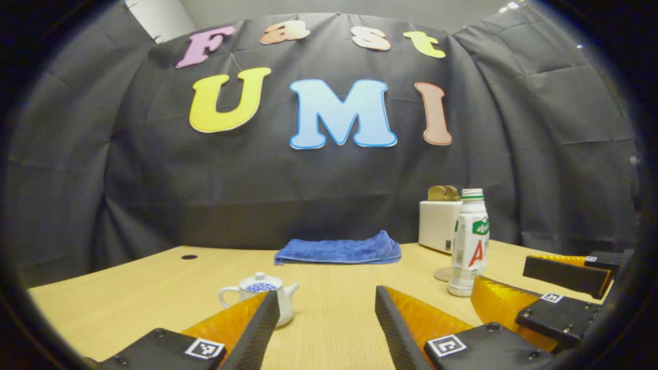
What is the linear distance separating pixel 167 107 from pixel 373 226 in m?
0.756

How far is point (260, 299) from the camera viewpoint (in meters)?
0.111

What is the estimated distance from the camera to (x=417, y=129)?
541 mm

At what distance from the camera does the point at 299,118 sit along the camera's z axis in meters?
0.530

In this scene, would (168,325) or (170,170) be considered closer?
(168,325)

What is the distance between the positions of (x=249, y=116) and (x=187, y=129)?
0.203m

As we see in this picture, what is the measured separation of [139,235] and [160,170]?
0.288m

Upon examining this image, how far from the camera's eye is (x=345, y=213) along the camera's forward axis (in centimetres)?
56.0

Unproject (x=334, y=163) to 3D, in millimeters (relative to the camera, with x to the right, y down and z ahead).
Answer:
(15, -63, 546)

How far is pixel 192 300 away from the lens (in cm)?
24.6

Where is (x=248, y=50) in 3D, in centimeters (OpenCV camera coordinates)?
(-24.7, -49.2, 52.5)

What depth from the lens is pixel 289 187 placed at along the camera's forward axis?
551 millimetres

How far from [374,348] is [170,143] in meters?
0.721

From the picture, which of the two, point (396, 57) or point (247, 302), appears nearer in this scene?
point (247, 302)

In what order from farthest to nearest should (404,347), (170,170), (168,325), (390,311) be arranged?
(170,170)
(168,325)
(390,311)
(404,347)

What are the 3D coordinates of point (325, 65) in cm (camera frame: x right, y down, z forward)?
(-0.5, -39.5, 53.5)

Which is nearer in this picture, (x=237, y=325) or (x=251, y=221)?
(x=237, y=325)

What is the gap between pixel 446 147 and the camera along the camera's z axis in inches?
21.56

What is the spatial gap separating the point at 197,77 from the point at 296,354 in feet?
2.602

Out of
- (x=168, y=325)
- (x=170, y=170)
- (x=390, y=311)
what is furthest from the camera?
(x=170, y=170)

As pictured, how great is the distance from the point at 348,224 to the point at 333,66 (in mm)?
508

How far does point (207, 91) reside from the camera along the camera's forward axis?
51.2 centimetres

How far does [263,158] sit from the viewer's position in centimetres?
53.8
